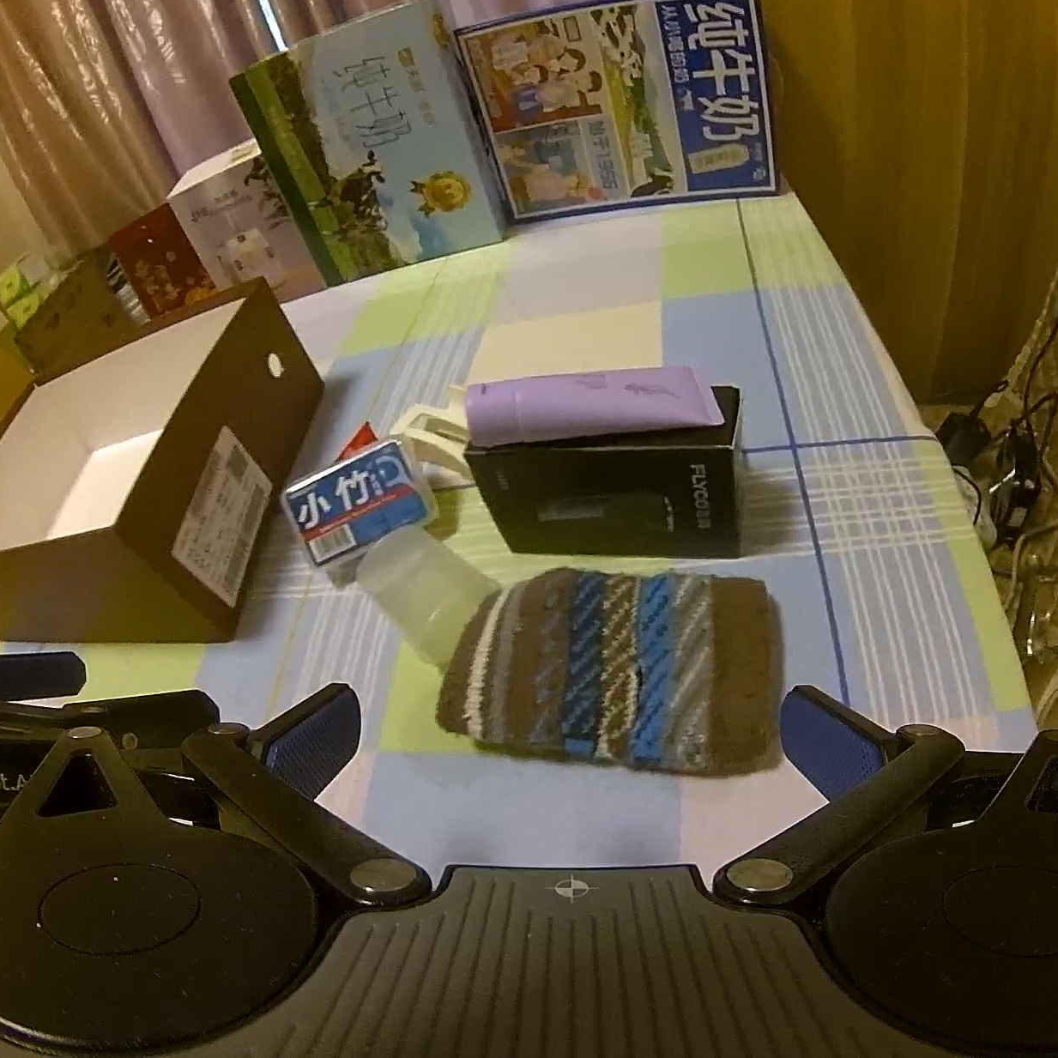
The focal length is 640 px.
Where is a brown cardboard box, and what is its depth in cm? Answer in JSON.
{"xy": [141, 428], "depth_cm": 54.7}
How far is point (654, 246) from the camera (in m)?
0.542
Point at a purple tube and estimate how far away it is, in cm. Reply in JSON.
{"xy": [531, 408], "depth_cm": 27.6}
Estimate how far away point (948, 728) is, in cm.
24.2
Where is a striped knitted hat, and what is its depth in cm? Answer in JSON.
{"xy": [579, 664], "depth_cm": 27.2}
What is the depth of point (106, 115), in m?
1.081
